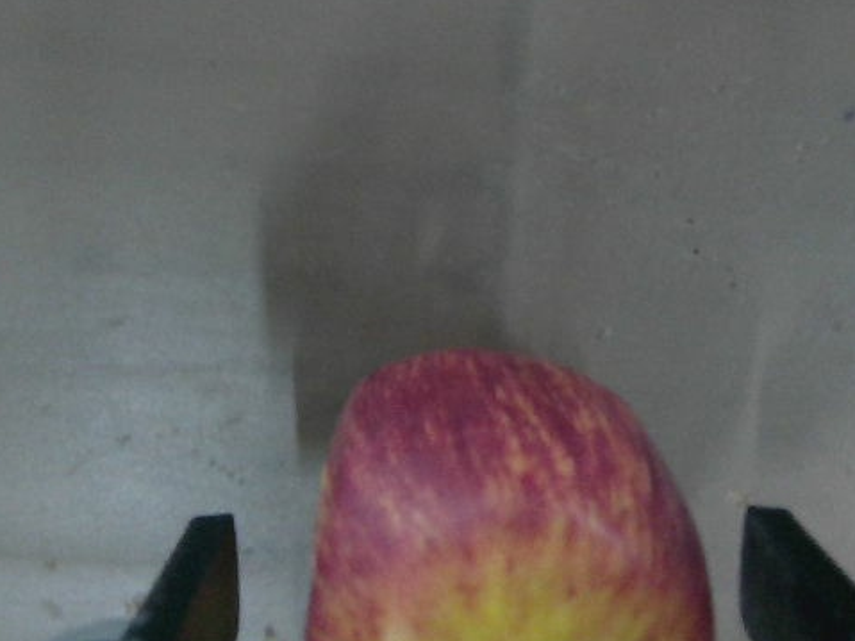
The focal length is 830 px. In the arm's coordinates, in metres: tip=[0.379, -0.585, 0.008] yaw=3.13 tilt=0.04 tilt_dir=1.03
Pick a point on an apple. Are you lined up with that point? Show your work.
Apple: pixel (504, 518)
Going straight down, the gripper lands at: (484, 525)
Error right in the image ≈ 0.000 m
Error up in the image ≈ 0.030 m
Image right, in the arm's axes = (cos(yaw), sin(yaw)) = (cos(3.13), sin(3.13)) = (-1.000, 0.012)
Image up, in the arm's axes = (-sin(yaw), cos(yaw)) = (-0.012, -1.000)
Move = error right * image right + error up * image up = 0.000 * (-1.000, 0.012) + 0.030 * (-0.012, -1.000) = (0.000, -0.030) m
Target = tip + move = (0.379, -0.585) + (0.000, -0.030) = (0.379, -0.615) m
Distance to move = sqrt(0.000^2 + (-0.030)^2) = 0.030 m
Lined up (within 0.02 m)? 0.030 >= 0.02, so no
